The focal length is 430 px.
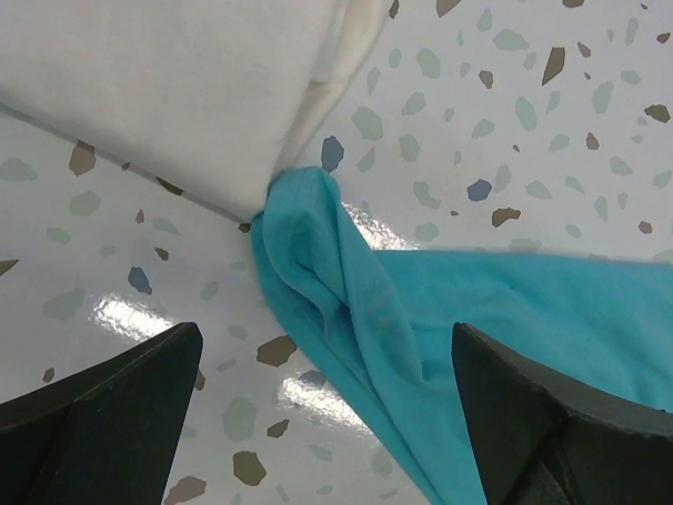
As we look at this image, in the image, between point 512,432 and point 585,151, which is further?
point 585,151

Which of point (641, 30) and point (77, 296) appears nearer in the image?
point (77, 296)

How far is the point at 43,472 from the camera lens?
71 millimetres

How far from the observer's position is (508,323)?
25.2 cm

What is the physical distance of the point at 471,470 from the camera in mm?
250

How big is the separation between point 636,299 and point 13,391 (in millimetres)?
354

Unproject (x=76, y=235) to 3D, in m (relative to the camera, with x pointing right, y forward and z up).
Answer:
(-0.130, 0.218, 0.008)

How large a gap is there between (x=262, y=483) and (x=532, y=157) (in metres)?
0.242

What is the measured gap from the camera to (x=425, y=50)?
9.62 inches

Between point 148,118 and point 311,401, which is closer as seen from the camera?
point 148,118

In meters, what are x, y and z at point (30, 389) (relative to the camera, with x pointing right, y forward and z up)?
(-0.151, 0.215, -0.068)

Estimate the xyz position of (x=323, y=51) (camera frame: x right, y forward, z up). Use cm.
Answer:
(-0.6, 20.5, 9.5)

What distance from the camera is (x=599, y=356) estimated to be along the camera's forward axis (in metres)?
0.261

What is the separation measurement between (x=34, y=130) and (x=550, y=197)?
28.1cm

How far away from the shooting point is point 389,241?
24.2cm

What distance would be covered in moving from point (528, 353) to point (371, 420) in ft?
0.334

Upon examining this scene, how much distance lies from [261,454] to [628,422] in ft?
0.673

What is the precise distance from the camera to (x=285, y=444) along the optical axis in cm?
23.4

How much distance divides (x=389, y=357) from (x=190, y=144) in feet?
0.493

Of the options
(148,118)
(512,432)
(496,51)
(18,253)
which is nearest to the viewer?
(512,432)

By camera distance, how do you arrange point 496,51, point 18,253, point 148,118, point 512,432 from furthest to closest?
point 496,51
point 18,253
point 148,118
point 512,432

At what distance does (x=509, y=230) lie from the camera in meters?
0.253

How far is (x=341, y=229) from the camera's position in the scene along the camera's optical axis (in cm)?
22.5
